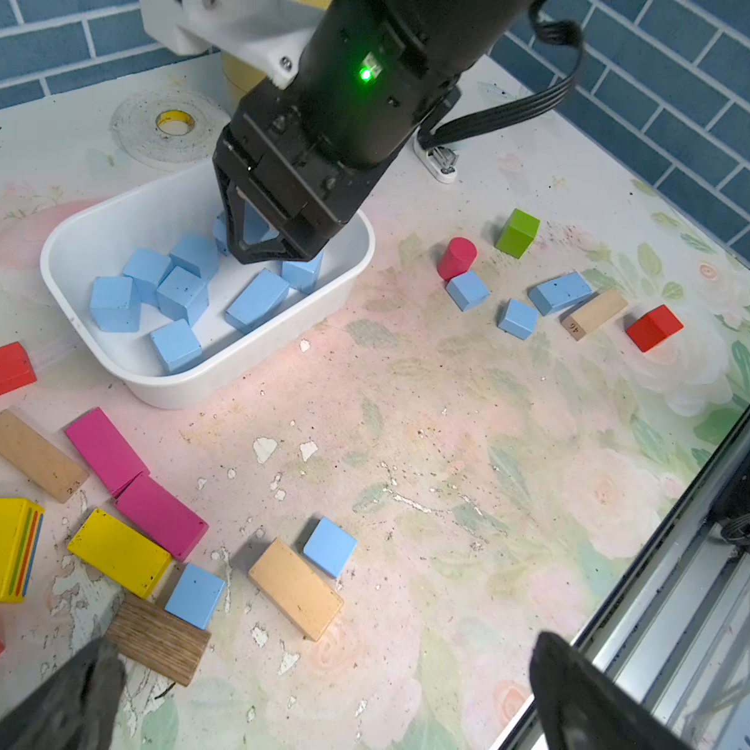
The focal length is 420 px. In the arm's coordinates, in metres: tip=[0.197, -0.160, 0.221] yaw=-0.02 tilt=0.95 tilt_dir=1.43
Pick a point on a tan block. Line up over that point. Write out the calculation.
Tan block: pixel (294, 589)
Spot straight below the gripper: (272, 633)
Offset right in the picture ≈ 0.012 m
Offset up in the picture ≈ 0.024 m
Picture right, in the arm's axes = (cos(yaw), sin(yaw)) = (cos(-0.02), sin(-0.02)) = (1.000, -0.020)
Picture up, in the arm's axes = (-sin(yaw), cos(yaw)) = (0.020, 1.000)
Move = offset right * picture right + offset up * picture up = 0.012 * (1.000, -0.020) + 0.024 * (0.020, 1.000) = (0.012, 0.024) m
Target = tip + move = (0.197, -0.160) + (0.012, 0.024) = (0.209, -0.136) m
Distance to move = sqrt(0.012^2 + 0.024^2) = 0.027 m
Already lined up (within 0.02 m)? 0.027 >= 0.02, so no
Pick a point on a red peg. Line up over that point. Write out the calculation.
Red peg: pixel (457, 257)
Spot straight below the gripper: (272, 633)
Offset right in the picture ≈ 0.163 m
Offset up in the picture ≈ 0.305 m
Picture right, in the arm's axes = (cos(yaw), sin(yaw)) = (cos(-0.02), sin(-0.02)) = (1.000, -0.020)
Picture up, in the arm's axes = (-sin(yaw), cos(yaw)) = (0.020, 1.000)
Move = offset right * picture right + offset up * picture up = 0.163 * (1.000, -0.020) + 0.305 * (0.020, 1.000) = (0.169, 0.302) m
Target = tip + move = (0.197, -0.160) + (0.169, 0.302) = (0.366, 0.142) m
Distance to move = sqrt(0.169^2 + 0.302^2) = 0.346 m
Already lined up (within 0.02 m)? 0.346 >= 0.02, so no
